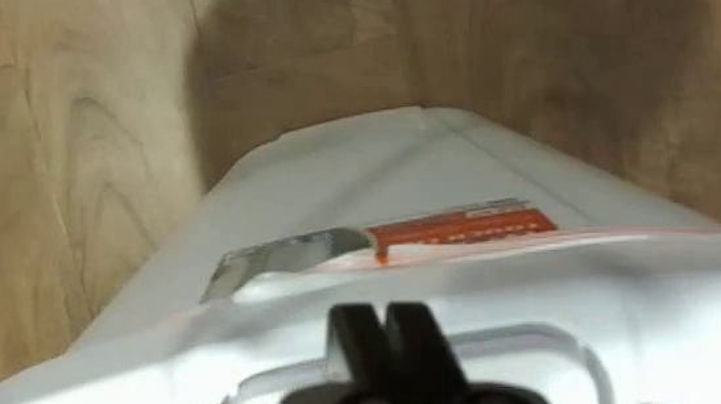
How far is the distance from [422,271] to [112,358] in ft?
0.267

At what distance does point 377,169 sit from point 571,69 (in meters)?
0.341

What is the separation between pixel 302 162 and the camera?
24.10 inches

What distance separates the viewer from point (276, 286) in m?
0.263

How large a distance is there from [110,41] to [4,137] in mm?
123

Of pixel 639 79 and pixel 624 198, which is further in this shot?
pixel 639 79

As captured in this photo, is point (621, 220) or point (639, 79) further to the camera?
point (639, 79)

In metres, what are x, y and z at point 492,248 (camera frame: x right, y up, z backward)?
(0.035, -0.013, -0.270)

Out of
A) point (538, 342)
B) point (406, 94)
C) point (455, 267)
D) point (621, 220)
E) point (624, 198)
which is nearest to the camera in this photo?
point (538, 342)

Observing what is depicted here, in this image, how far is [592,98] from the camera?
2.624 ft

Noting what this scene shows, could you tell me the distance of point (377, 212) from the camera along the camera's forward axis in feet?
1.224

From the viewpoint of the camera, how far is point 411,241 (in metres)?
0.301

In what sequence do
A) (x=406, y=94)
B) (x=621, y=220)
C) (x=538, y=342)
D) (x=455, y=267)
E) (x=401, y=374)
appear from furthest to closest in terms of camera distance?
(x=406, y=94) > (x=621, y=220) > (x=455, y=267) > (x=538, y=342) > (x=401, y=374)

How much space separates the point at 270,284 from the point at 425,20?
0.550 metres

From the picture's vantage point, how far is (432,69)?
791 millimetres

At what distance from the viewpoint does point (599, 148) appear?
807 mm

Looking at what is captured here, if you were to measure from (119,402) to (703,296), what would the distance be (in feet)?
0.429

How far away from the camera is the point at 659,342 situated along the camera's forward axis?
21.7 centimetres

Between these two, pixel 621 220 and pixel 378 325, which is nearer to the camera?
pixel 378 325

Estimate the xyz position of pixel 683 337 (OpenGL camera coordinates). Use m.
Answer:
(0.068, -0.029, -0.217)

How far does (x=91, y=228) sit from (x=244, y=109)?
6.57 inches

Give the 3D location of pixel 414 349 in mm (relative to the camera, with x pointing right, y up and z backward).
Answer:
(8, -23, -151)

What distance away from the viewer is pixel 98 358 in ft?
0.776
